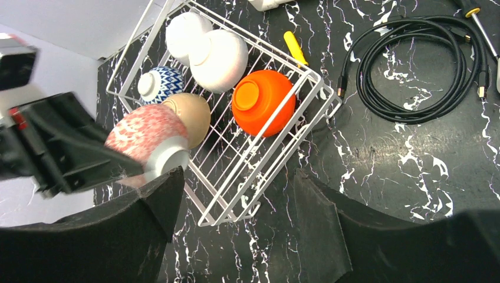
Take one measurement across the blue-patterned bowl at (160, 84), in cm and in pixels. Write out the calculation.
Real span ≈ 9.7 cm
Edge pixels: (140, 94), (180, 73)
Span in pixels = √((180 − 140)² + (94 − 73)²) = 45 px
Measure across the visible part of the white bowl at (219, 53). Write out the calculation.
Real span ≈ 10.8 cm
Edge pixels: (199, 83), (238, 36)
Span in pixels = √((238 − 199)² + (83 − 36)²) = 61 px
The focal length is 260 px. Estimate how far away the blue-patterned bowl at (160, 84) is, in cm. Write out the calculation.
Distance from the camera = focal length × real span ÷ span in pixels = 260 × 9.7 ÷ 45 = 56.0 cm
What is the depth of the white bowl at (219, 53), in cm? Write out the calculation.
Distance from the camera = focal length × real span ÷ span in pixels = 260 × 10.8 ÷ 61 = 46.0 cm
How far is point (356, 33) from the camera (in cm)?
40.7
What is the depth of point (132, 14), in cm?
73.5
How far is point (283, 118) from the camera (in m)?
0.39
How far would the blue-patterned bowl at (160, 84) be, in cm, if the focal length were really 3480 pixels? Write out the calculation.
Distance from the camera = focal length × real span ÷ span in pixels = 3480 × 9.7 ÷ 45 = 750.1 cm
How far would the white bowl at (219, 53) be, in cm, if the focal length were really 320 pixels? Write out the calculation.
Distance from the camera = focal length × real span ÷ span in pixels = 320 × 10.8 ÷ 61 = 56.7 cm
